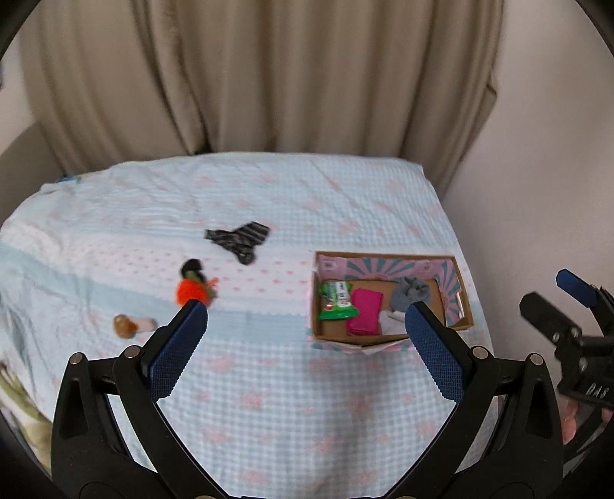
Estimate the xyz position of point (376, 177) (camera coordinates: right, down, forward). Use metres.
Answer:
(0.231, -0.208, 0.750)

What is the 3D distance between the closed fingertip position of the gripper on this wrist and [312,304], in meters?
0.287

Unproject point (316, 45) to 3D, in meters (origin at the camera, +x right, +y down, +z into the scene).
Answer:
(0.027, -0.540, 0.496)

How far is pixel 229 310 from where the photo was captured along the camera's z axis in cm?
45.9

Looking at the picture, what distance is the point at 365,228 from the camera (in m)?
0.625

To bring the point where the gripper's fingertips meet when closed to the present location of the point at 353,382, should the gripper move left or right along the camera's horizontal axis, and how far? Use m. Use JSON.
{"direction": "right", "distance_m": 0.086}

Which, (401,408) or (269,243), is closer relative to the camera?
(401,408)

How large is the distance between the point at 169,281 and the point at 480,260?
0.914 m

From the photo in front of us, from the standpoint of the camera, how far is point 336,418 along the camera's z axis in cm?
32.3

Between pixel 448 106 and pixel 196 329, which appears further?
pixel 448 106

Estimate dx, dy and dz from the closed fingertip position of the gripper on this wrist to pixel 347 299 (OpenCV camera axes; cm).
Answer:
(8.1, 8.3, 32.1)

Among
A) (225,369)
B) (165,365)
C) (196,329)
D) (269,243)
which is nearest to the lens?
(165,365)

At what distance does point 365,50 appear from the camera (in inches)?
18.97

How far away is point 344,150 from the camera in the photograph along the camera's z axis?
0.757m

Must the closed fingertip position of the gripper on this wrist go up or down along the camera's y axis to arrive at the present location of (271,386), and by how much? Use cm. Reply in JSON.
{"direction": "down", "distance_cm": 22.6}

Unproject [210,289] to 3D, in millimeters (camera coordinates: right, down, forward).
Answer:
(-213, 110, 487)

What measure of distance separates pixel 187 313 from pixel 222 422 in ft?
1.224

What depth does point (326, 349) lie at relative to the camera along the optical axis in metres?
0.416

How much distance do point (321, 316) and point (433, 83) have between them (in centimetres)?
77.7

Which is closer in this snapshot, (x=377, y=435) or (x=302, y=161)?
(x=377, y=435)

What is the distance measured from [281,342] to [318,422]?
17.1 cm

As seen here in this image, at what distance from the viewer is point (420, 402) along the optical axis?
1.085 feet

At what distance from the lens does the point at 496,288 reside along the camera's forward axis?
53.7 centimetres

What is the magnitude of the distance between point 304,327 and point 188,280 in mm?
270

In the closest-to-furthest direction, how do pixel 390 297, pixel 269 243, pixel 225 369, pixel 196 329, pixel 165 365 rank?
1. pixel 165 365
2. pixel 196 329
3. pixel 225 369
4. pixel 390 297
5. pixel 269 243

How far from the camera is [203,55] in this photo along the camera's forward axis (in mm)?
505

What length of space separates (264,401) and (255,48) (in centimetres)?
84.5
